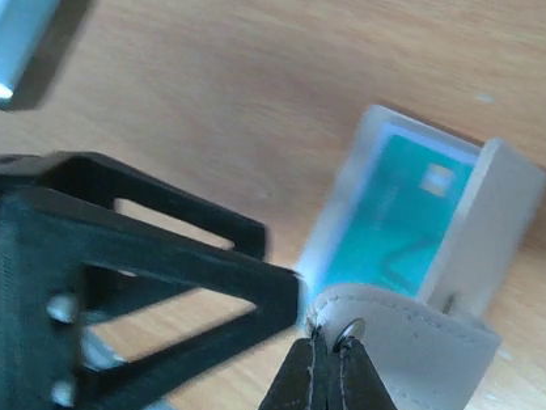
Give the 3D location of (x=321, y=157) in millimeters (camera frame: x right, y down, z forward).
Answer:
(23, -22, 241)

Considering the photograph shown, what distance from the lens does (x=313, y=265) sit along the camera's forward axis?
0.779 ft

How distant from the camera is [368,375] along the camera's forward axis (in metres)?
0.076

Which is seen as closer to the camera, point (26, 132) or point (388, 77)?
point (388, 77)

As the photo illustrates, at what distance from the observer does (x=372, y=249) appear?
21.7 centimetres

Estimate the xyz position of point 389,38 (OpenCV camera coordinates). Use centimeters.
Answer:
(5.2, -7.5, 22.4)

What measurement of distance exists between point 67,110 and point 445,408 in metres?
0.332

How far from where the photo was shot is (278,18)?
26.5 cm

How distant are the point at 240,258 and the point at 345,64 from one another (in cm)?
13.0

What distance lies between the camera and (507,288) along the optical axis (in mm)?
185

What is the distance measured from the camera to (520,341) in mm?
181

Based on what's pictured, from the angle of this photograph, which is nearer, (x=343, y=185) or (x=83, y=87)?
(x=343, y=185)

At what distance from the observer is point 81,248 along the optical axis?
0.402 feet

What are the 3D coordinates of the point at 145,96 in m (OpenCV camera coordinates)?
(-0.078, -0.067, 0.324)

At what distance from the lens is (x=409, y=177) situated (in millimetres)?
210

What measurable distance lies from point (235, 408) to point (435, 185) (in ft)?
0.485

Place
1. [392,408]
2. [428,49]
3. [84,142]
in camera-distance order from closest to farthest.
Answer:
[392,408] < [428,49] < [84,142]

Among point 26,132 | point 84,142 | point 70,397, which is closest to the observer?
point 70,397

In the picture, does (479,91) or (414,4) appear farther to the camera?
(414,4)

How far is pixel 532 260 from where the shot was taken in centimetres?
18.0

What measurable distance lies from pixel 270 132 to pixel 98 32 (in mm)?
176

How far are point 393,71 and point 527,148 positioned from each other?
0.223ft

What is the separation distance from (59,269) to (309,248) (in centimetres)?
13.6
